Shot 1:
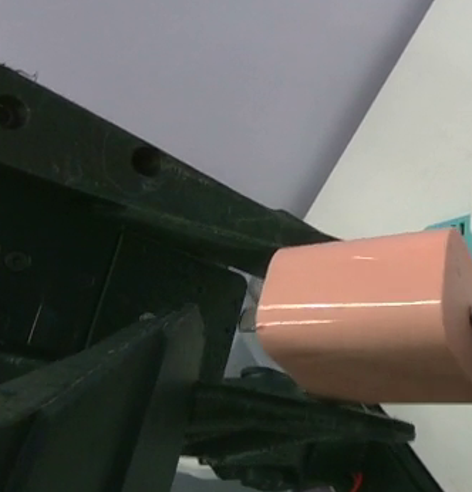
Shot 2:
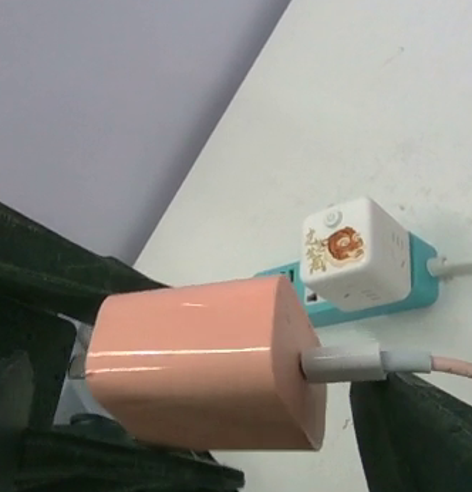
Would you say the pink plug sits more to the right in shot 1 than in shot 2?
yes
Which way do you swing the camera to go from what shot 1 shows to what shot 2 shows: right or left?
right
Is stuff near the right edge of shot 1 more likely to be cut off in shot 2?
no
